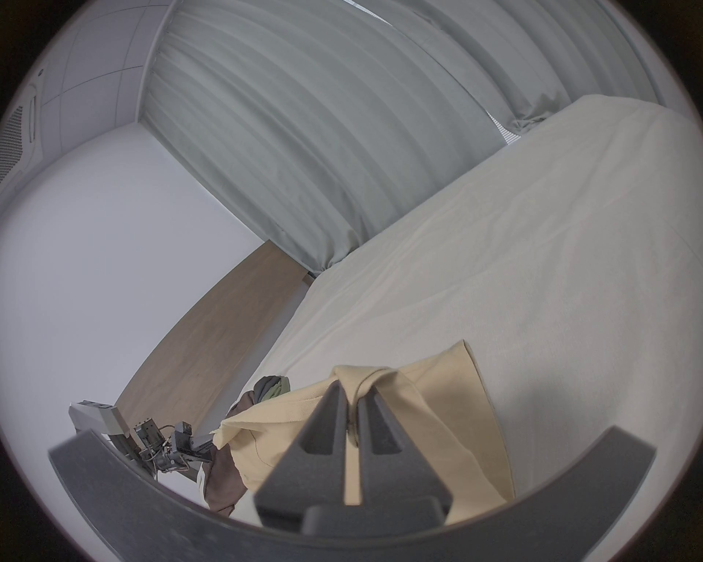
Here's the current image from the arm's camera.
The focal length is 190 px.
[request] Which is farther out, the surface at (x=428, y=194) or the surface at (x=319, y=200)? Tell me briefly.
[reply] The more distant is the surface at (x=319, y=200).
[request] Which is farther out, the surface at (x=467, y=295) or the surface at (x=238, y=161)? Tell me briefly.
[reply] The more distant is the surface at (x=238, y=161).
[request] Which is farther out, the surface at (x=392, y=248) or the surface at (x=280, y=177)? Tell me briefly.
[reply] The more distant is the surface at (x=280, y=177).
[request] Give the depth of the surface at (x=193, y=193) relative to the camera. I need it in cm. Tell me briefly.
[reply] Roughly 111.5 cm.
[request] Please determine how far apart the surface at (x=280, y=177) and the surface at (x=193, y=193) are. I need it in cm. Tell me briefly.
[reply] roughly 78.4 cm
